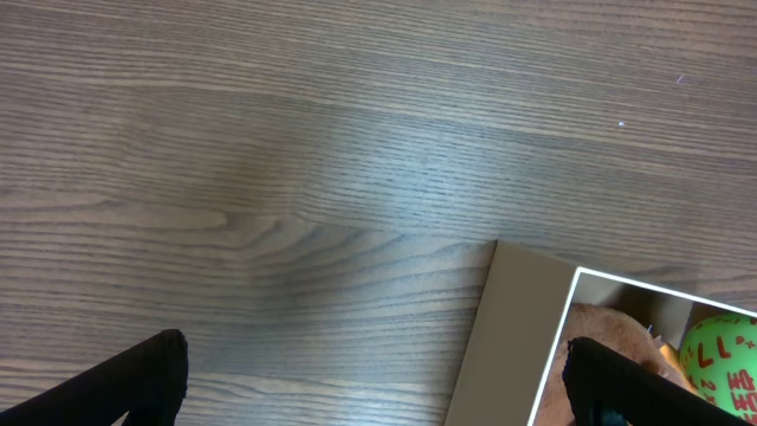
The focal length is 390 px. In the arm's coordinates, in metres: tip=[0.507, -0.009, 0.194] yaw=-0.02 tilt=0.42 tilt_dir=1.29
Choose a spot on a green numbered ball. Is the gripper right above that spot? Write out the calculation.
Green numbered ball: pixel (718, 347)
Going straight down, the gripper lands at: (348, 243)
Gap right in the image ≈ 0.218 m
Gap up in the image ≈ -0.051 m
Image right, in the arm's axes = (cos(yaw), sin(yaw)) = (cos(-0.02), sin(-0.02)) = (1.000, -0.020)
Image up, in the arm's axes = (-sin(yaw), cos(yaw)) = (0.020, 1.000)
Move = gap right × image right + gap up × image up = 0.218 × (1.000, -0.020) + (-0.051) × (0.020, 1.000) = (0.217, -0.055) m
Target = tip + move = (0.507, -0.009) + (0.217, -0.055) = (0.724, -0.064) m
Distance to move = √(0.217² + (-0.055)²) = 0.224 m
Lined up (within 0.02 m)? 0.224 ≥ 0.02, so no
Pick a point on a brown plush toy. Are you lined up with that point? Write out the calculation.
Brown plush toy: pixel (600, 323)
Going straight down, the gripper lands at: (348, 243)
Gap right in the image ≈ 0.156 m
Gap up in the image ≈ -0.042 m
Image right, in the arm's axes = (cos(yaw), sin(yaw)) = (cos(-0.02), sin(-0.02)) = (1.000, -0.020)
Image up, in the arm's axes = (-sin(yaw), cos(yaw)) = (0.020, 1.000)
Move = gap right × image right + gap up × image up = 0.156 × (1.000, -0.020) + (-0.042) × (0.020, 1.000) = (0.155, -0.045) m
Target = tip + move = (0.507, -0.009) + (0.155, -0.045) = (0.662, -0.054) m
Distance to move = √(0.155² + (-0.045)²) = 0.161 m
Lined up (within 0.02 m)? 0.161 ≥ 0.02, so no
